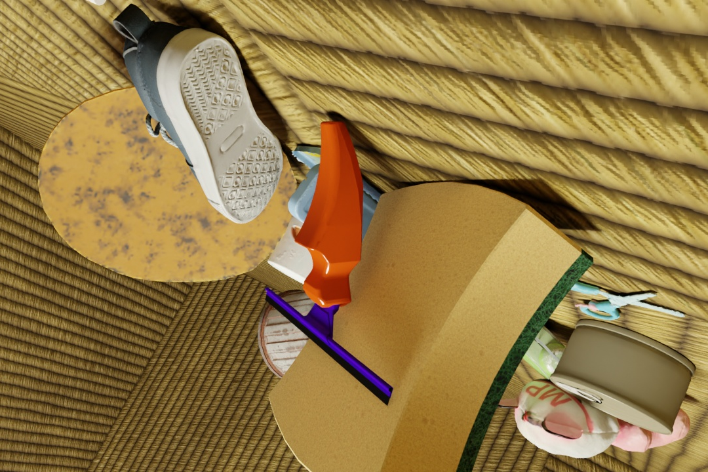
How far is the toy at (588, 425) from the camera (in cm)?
76.6
